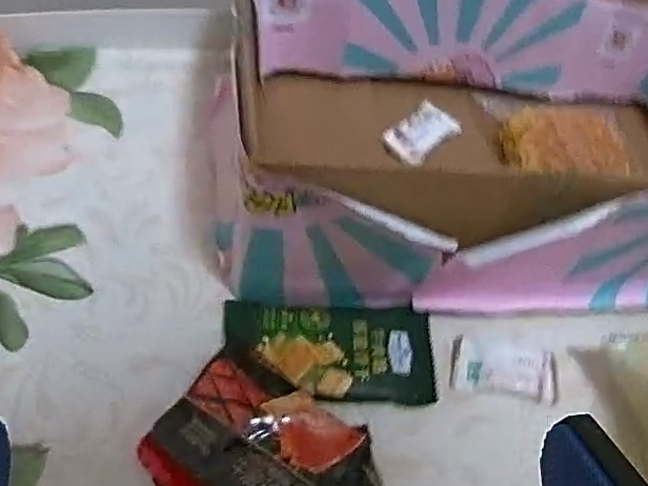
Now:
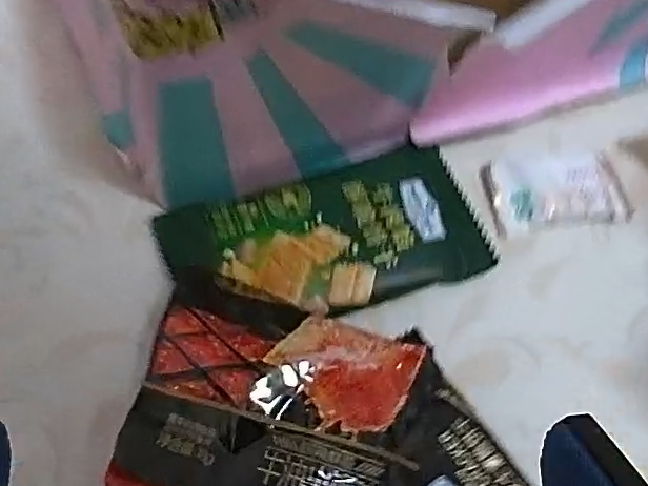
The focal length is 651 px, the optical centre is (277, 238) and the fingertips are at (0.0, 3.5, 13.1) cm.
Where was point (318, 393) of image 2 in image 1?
[284, 435]
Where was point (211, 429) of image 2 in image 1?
[214, 434]
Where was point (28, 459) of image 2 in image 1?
[94, 417]
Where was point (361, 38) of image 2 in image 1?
[382, 235]
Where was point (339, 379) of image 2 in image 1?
[300, 432]
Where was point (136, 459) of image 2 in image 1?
[162, 437]
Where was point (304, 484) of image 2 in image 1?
[255, 484]
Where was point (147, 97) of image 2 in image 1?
[243, 228]
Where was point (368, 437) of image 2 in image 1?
[305, 472]
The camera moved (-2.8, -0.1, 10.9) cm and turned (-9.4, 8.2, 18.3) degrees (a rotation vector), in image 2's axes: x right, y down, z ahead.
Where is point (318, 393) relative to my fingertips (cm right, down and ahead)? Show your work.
Same point in image 1: (284, 435)
Lens distortion: small
Without the rotation = (284, 435) rotated by (9.4, -8.2, -18.3) degrees = (236, 328)
Disparity in x = 236 - 318 = -82 px
Pixels from centre = 236 - 277 = -41 px
Depth = (focal length * move right - pixels from centre * move ahead) / disparity = (651 * (-2.8) - (-41) * 10.9) / (-82) = (-1822.8 - (-446.9)) / (-82) = -1375.9 / (-82) = 16.8 cm
Right of the camera = (x - centre x) * depth / focal length = (318 - 277) * 16.8 / 651 = 1.1 cm
Down from the camera = (y - centre y) * depth / focal length = (393 - 238) * 16.8 / 651 = 4.0 cm
From the fingertips = (right, down, depth) - fingertips = (1.1, 4.0, 16.8) - (0.0, 3.5, 13.1) = (1.1, 0.5, 3.7) cm
Between the fingers? no
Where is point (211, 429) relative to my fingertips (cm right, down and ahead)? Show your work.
Same point in image 1: (214, 434)
Lens distortion: small
Without the rotation = (214, 434) rotated by (9.4, -8.2, -18.3) degrees = (171, 350)
Disparity in y = 350 - 429 = -79 px
Pixels from centre = 350 - 238 = 112 px
Depth = (focal length * move down - pixels from centre * move ahead) / disparity = (651 * (-0.1) - 112 * 10.9) / (-79) = (-65.1 - 1220.8) / (-79) = -1285.9 / (-79) = 16.3 cm
Right of the camera: about -1.7 cm
Down from the camera: about 5.0 cm
From the fingertips = (right, down, depth) - fingertips = (-1.7, 5.0, 16.3) - (0.0, 3.5, 13.1) = (-1.7, 1.5, 3.2) cm
Between the fingers? no
